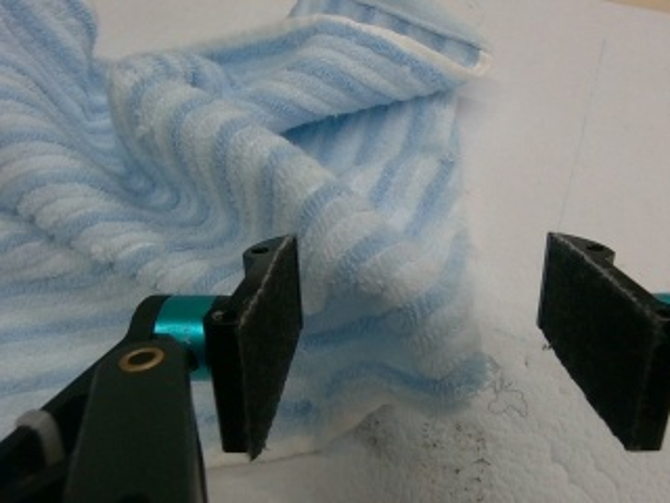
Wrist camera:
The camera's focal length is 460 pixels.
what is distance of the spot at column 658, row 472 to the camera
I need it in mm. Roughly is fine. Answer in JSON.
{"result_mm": 117}
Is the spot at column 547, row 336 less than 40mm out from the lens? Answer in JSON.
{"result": false}
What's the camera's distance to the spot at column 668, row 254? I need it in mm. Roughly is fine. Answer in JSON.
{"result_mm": 157}
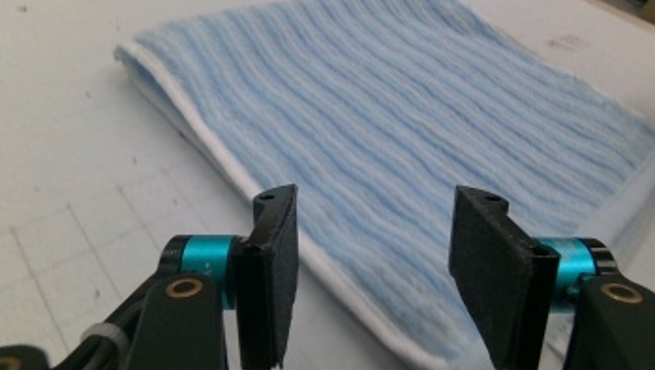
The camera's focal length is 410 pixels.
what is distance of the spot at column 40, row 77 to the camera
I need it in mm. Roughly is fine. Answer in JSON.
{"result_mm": 218}
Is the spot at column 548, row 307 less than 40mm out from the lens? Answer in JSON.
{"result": false}
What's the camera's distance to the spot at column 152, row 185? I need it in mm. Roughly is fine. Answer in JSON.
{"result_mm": 181}
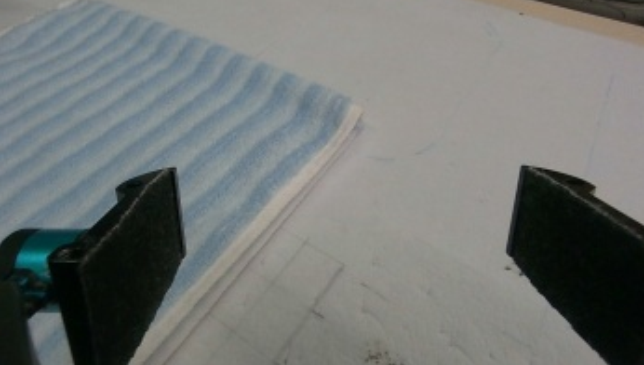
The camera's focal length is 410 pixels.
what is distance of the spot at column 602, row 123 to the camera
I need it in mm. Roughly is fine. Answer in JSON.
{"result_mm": 233}
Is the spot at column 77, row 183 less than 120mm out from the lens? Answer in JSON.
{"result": false}
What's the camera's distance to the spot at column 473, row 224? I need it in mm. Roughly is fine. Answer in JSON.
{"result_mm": 187}
